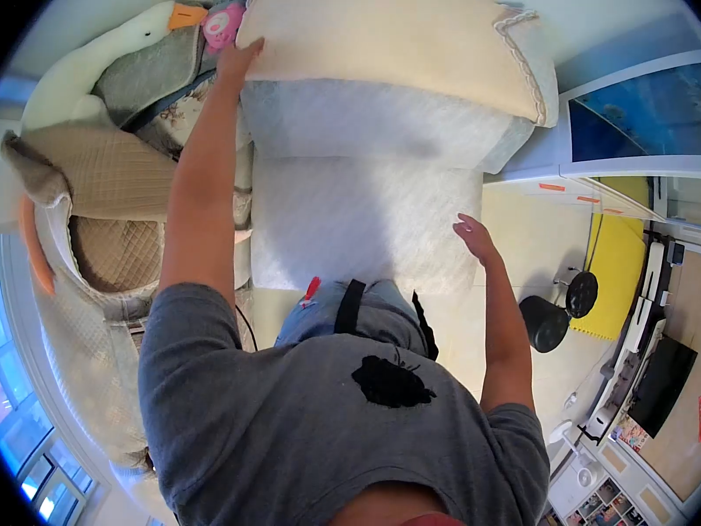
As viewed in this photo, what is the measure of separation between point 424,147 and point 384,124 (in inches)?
6.47

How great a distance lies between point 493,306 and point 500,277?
0.059 meters

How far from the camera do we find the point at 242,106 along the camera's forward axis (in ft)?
2.088

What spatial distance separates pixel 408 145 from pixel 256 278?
2.427 feet

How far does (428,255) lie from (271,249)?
58.1cm

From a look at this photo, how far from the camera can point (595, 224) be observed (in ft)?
4.192

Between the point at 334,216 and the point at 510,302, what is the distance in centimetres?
64.3

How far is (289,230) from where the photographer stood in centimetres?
93.5

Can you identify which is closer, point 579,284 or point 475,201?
point 475,201

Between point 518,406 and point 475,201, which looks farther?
point 475,201

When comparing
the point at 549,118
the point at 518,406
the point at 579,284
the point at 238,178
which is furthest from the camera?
the point at 579,284

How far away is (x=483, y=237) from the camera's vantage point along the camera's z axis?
0.537 meters

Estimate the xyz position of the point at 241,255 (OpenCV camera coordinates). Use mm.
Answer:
(-417, -29, 963)

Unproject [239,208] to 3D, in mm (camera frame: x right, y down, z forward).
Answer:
(-408, -200, 913)

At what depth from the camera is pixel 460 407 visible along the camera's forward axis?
0.254 meters

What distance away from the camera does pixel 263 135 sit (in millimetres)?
753

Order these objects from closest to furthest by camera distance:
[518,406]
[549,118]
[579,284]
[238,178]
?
[518,406] → [549,118] → [238,178] → [579,284]

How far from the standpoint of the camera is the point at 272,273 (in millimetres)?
991

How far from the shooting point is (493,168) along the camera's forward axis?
84.0 cm

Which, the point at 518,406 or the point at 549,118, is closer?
the point at 518,406

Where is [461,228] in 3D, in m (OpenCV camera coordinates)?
(0.254, -0.079, 0.575)

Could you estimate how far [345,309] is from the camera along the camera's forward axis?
0.445m

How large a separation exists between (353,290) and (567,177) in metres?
0.814
